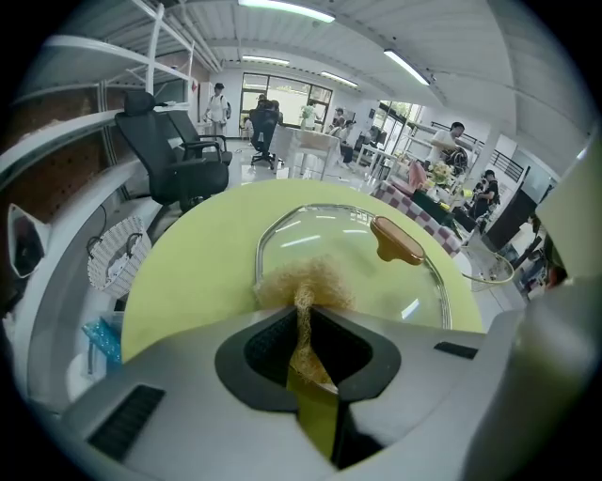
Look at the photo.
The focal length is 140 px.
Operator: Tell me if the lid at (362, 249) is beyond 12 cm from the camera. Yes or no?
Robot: Yes.
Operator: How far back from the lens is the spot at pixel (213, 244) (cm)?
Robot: 16.6 cm.
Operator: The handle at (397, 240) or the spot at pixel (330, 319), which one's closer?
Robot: Looks like the spot at pixel (330, 319).
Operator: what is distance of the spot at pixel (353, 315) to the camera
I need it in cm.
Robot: It's 8.5 cm away.
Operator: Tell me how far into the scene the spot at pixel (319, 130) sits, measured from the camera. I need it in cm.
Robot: About 464.8 cm from the camera.
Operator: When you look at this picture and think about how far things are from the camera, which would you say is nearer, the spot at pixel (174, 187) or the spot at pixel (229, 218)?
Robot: The spot at pixel (229, 218), it seems.
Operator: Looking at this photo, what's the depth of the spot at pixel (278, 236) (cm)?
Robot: Roughly 20.1 cm from the viewpoint.
